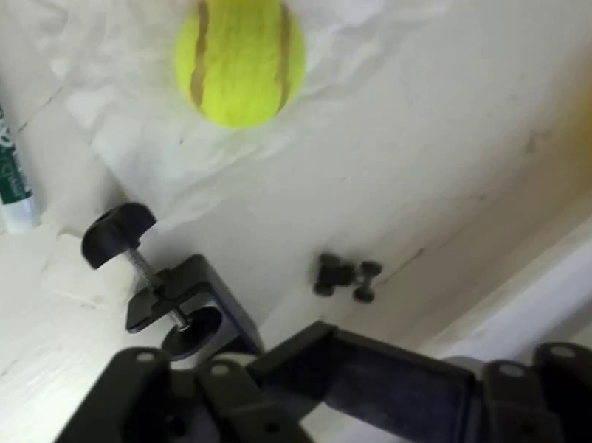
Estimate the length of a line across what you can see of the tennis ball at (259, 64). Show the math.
True size ~ 6.0 cm
Edge pixels: (175, 64), (305, 64)
Size in the image = 305 - 175 = 130 px
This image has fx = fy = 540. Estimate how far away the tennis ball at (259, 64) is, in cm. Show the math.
Depth = focal length * true size / size in the image = 540 * 6.0 / 130 = 24.9 cm
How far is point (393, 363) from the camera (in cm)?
12.5
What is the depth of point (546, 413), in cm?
9.2
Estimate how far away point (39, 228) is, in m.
0.310
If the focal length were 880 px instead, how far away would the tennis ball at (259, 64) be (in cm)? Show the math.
Depth = focal length * true size / size in the image = 880 * 6.0 / 130 = 40.6 cm
